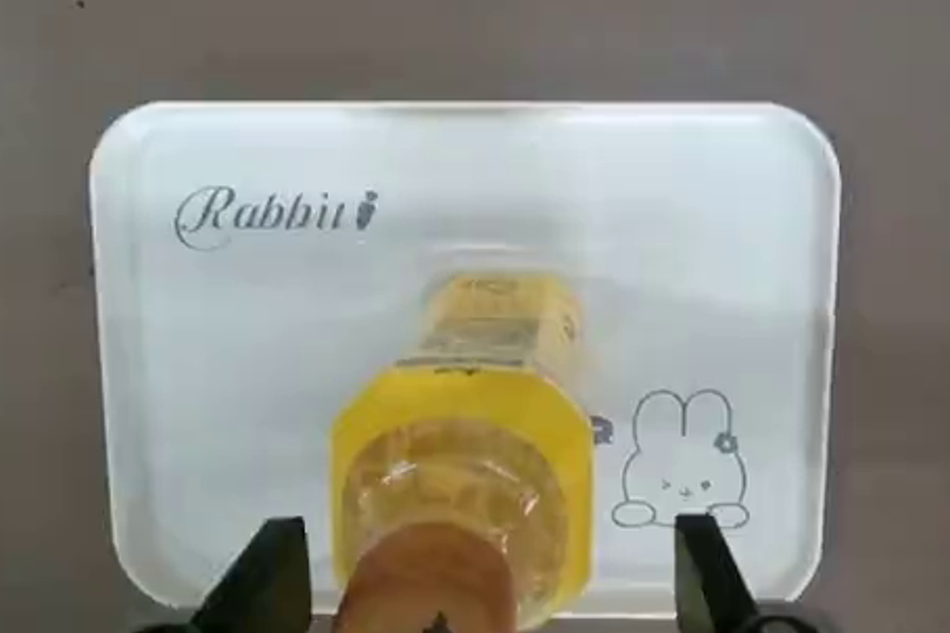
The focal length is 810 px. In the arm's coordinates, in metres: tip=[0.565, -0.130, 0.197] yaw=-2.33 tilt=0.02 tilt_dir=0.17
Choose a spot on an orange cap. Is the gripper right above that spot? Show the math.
Orange cap: at (424, 623)
Going straight down, the gripper lands at: (497, 535)
Gap right in the picture ~ -0.010 m
Gap up in the picture ~ -0.003 m
Picture right, in the arm's axes = (cos(yaw), sin(yaw)) = (cos(-2.33), sin(-2.33)) = (-0.688, -0.725)
Picture up, in the arm's axes = (-sin(yaw), cos(yaw)) = (0.725, -0.688)
Move = gap right * picture right + gap up * picture up = -0.010 * (-0.688, -0.725) + (-0.003) * (0.725, -0.688) = (0.005, 0.009) m
Goal = tip + move = (0.565, -0.130) + (0.005, 0.009) = (0.570, -0.121) m
Distance to move = sqrt(0.005**2 + 0.009**2) = 0.010 m
Lined up (within 0.02 m)? 0.010 < 0.02, so yes
